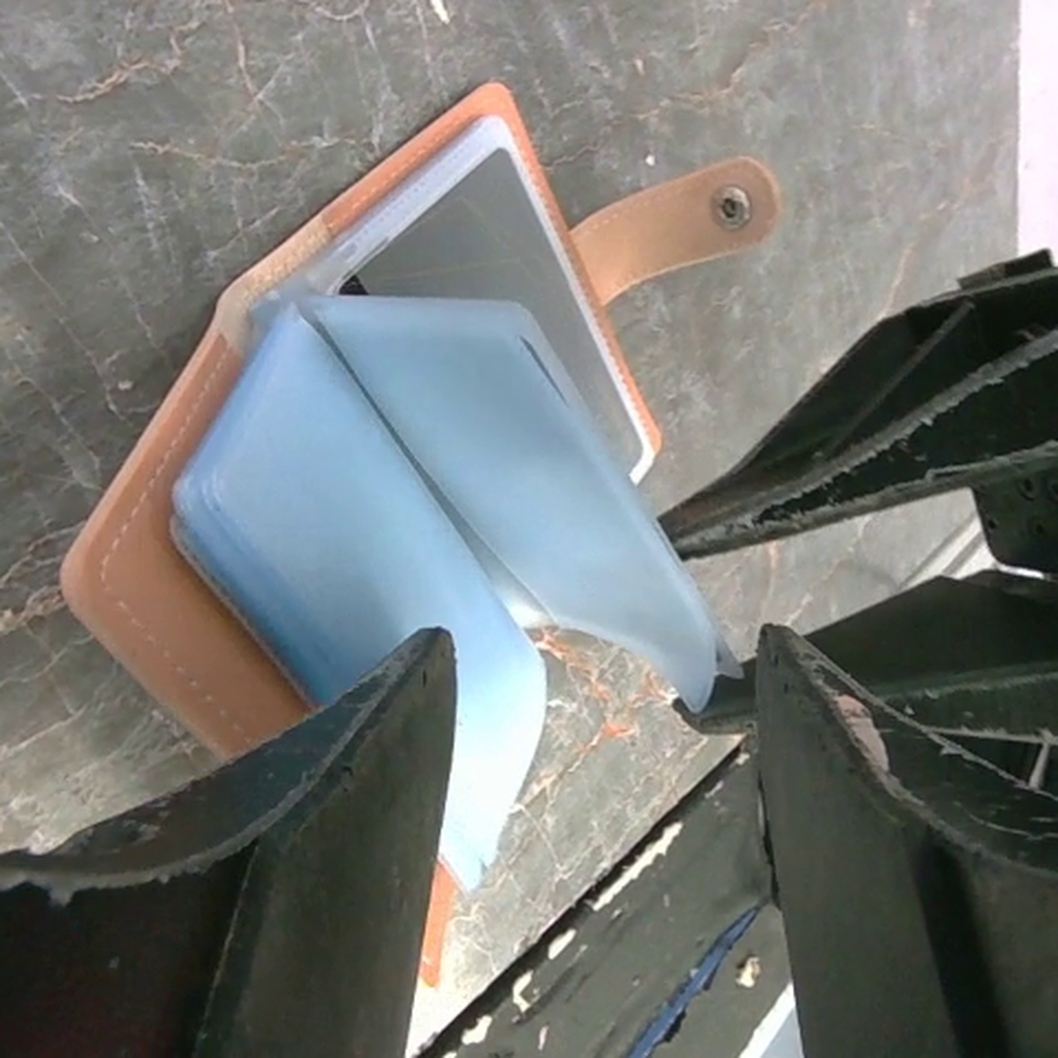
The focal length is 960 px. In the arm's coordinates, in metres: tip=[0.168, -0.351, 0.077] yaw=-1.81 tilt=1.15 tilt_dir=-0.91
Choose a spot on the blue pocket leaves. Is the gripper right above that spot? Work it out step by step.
Blue pocket leaves: at (307, 530)
Going straight down, the gripper lands at: (328, 610)
Offset right in the image ≈ -0.033 m
Offset up in the image ≈ 0.021 m
Image right, in the arm's axes = (cos(yaw), sin(yaw)) = (cos(-1.81), sin(-1.81)) = (-0.237, -0.972)
Image up, in the arm's axes = (-sin(yaw), cos(yaw)) = (0.972, -0.237)
Move = offset right × image right + offset up × image up = -0.033 × (-0.237, -0.972) + 0.021 × (0.972, -0.237) = (0.028, 0.027) m
New position = tip + move = (0.168, -0.351) + (0.028, 0.027) = (0.196, -0.324) m
Length of the move = √(0.028² + 0.027²) = 0.039 m
Lined up (within 0.02 m)? 0.039 ≥ 0.02, so no
